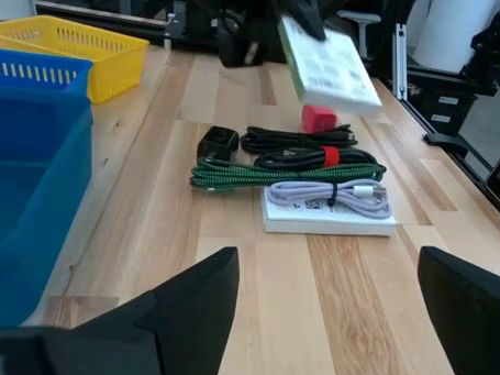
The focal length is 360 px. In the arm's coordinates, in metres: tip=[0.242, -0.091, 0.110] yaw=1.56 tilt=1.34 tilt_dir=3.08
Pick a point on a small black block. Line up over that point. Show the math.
Small black block: at (215, 144)
Spot straight below the gripper: below the picture
Offset right in the picture ≈ -0.078 m
Offset up in the picture ≈ 0.249 m
Picture right, in the arm's axes = (cos(yaw), sin(yaw)) = (cos(1.56), sin(1.56)) = (0.011, 1.000)
Picture up, in the arm's axes = (-sin(yaw), cos(yaw)) = (-1.000, 0.011)
Move = offset right × picture right + offset up × picture up = -0.078 × (0.011, 1.000) + 0.249 × (-1.000, 0.011) = (-0.250, -0.075) m
New position = tip + move = (0.242, -0.091) + (-0.250, -0.075) = (-0.008, -0.166) m
Length of the move = √((-0.250)² + (-0.075)²) = 0.261 m
Already lined up (within 0.02 m)? 0.261 ≥ 0.02, so no
